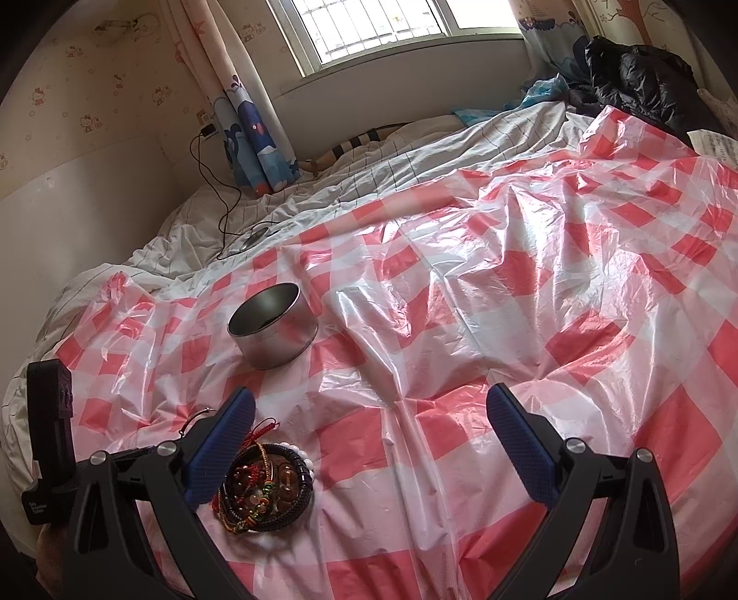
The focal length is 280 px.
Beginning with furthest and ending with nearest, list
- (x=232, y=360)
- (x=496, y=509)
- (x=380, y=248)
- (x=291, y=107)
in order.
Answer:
1. (x=291, y=107)
2. (x=380, y=248)
3. (x=232, y=360)
4. (x=496, y=509)

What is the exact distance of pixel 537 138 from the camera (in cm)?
56.9

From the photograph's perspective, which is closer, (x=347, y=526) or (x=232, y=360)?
(x=347, y=526)

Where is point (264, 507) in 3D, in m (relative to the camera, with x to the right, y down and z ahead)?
(-0.069, 0.128, 0.142)

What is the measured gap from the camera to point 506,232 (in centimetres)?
29.2

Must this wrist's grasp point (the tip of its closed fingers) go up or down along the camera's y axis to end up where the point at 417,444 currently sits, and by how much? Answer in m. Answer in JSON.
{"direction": "down", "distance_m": 0.044}

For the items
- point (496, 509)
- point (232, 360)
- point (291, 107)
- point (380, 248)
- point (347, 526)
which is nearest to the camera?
point (496, 509)

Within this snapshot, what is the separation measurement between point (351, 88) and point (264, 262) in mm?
865

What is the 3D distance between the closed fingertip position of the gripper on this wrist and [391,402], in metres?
0.074

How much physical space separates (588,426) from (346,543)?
15.4 centimetres

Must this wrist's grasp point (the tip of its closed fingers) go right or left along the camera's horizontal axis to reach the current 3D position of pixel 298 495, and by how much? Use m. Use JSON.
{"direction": "left", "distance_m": 0.048}

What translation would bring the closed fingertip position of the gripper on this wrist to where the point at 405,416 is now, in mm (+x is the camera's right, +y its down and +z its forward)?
(22, 33, 46)

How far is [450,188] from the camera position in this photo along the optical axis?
0.450 meters

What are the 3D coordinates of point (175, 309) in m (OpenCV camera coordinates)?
(-0.412, -0.001, 0.496)

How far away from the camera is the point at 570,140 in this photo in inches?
20.06

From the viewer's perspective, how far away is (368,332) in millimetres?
258

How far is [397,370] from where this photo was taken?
8.42 inches

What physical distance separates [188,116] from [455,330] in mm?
1448

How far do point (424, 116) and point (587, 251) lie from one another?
1.021 meters

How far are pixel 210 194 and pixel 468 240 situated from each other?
0.954m

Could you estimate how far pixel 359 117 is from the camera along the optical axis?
946mm

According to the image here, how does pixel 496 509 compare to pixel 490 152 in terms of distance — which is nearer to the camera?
pixel 496 509

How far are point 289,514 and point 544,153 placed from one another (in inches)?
31.19

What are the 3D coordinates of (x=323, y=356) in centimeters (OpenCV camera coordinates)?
(-4.7, 4.5, 27.4)

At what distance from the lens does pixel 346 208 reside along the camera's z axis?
2.236ft

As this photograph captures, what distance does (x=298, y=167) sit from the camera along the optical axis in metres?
0.961

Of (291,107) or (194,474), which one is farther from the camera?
(291,107)
